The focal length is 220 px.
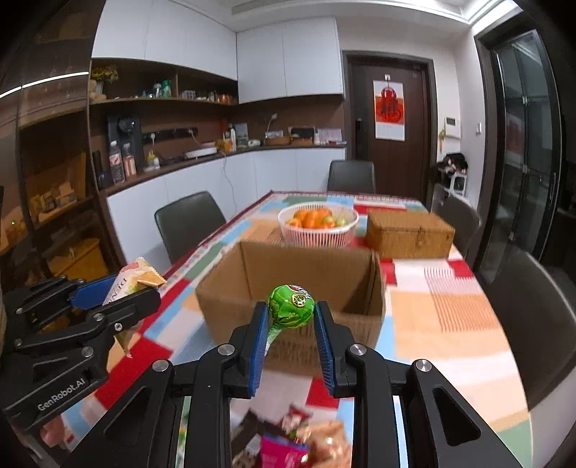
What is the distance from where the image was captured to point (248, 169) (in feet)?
6.527

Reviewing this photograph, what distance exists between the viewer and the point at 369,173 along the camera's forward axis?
1639 millimetres

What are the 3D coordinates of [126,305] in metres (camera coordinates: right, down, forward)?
(-0.092, 0.032, 0.096)

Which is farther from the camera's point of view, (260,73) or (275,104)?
(275,104)

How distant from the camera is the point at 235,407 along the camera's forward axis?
9.97 inches

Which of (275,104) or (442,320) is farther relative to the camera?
(275,104)

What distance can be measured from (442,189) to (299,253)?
217.7 centimetres

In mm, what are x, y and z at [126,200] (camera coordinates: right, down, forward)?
(-803, -232, 843)

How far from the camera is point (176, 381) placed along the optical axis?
2.38 inches

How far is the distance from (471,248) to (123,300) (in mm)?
2286

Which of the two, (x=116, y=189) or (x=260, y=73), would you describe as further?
(x=260, y=73)

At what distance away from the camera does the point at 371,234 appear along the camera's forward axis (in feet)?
2.070

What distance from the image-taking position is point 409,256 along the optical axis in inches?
22.30

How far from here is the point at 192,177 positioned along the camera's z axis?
1.295 meters

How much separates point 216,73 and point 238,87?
363 millimetres

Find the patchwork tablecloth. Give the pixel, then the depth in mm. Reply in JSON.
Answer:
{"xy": [454, 313], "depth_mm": 369}

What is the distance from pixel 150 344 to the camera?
347 mm

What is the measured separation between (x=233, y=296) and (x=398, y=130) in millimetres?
2441
